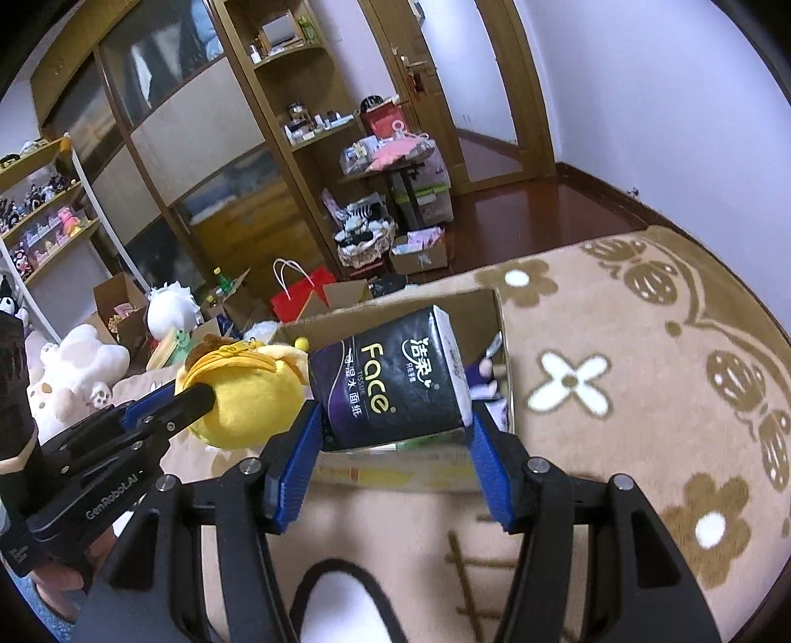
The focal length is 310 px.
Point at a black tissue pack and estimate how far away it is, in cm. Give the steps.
Position in the image: (394, 383)
Edge pixels: (376, 327), (400, 440)
Size in pixels = sqrt((400 - 376)^2 + (440 - 327)^2) = 116 px
Actual size: about 4.2 cm
Depth = focal length * actual size / size in pixels = 310 * 4.2 / 116 = 11.2 cm
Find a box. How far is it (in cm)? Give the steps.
Position in the image: (432, 257)
Edge pixels: (393, 265), (446, 250)
Size in pixels = sqrt((446 - 393)^2 + (265 - 250)^2) = 55 px
Actual size: about 23.3 cm
Depth = focal length * actual size / size in pixels = 310 * 23.3 / 55 = 131.3 cm
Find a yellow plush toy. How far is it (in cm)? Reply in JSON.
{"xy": [256, 380], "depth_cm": 16.5}
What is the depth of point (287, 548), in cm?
24.3
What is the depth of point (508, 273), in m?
0.415
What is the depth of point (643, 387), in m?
0.223
